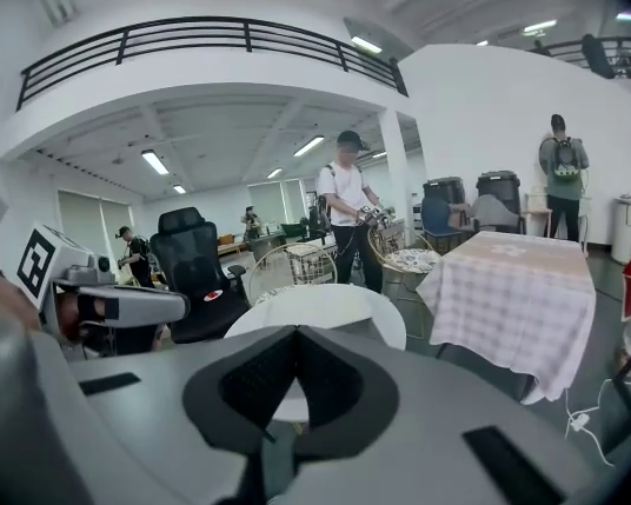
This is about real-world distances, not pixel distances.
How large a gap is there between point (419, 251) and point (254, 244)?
356.9 cm

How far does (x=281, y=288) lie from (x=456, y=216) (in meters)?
2.386

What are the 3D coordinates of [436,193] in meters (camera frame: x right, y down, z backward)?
(1.890, -0.883, -2.415)

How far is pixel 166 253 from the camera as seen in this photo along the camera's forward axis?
1060 mm

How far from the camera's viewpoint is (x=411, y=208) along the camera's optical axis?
2861mm

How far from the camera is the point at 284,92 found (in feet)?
5.232

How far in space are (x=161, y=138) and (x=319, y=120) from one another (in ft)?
9.325

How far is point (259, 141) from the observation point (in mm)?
3392

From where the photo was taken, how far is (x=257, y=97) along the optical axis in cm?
185.9

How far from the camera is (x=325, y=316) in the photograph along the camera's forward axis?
40.6 cm

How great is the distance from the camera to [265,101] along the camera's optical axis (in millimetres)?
2025

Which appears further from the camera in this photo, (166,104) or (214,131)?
(214,131)

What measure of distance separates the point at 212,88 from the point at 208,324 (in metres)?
2.117

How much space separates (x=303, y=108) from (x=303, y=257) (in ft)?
8.282

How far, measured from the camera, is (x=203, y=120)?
1.996 meters

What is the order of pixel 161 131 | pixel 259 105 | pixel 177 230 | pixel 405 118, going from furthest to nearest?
pixel 405 118 > pixel 259 105 > pixel 161 131 > pixel 177 230

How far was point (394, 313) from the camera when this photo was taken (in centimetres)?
45.3

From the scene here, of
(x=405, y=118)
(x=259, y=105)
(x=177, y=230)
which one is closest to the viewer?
(x=177, y=230)

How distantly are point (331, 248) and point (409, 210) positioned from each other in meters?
1.727

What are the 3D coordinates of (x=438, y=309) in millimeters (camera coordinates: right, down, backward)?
(570, 266, -731)

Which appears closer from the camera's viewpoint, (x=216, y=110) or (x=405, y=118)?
(x=216, y=110)

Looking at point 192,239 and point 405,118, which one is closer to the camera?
point 192,239

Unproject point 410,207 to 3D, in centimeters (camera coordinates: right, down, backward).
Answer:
(164.5, -75.1, -284.2)
